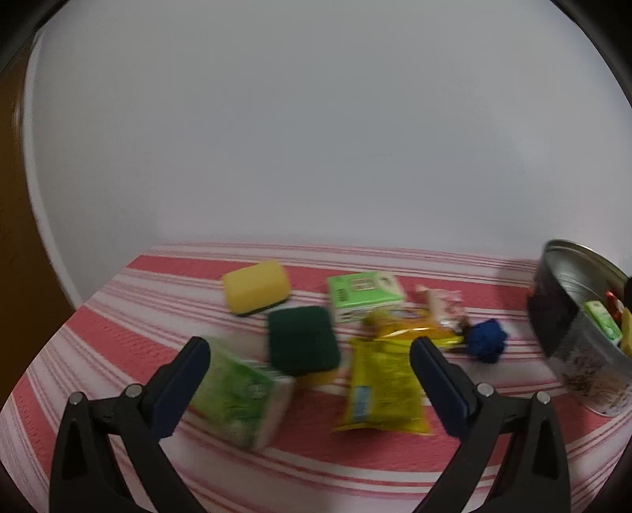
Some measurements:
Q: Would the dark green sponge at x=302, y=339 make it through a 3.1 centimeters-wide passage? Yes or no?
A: no
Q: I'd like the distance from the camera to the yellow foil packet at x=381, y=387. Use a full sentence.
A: The range from the camera to the yellow foil packet at x=381, y=387 is 15.0 centimeters.
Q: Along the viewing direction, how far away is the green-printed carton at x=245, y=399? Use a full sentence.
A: Measured from the camera, the green-printed carton at x=245, y=399 is 12.6 centimeters away.
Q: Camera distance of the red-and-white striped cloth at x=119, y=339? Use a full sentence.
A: Measured from the camera, the red-and-white striped cloth at x=119, y=339 is 21.2 centimeters away.
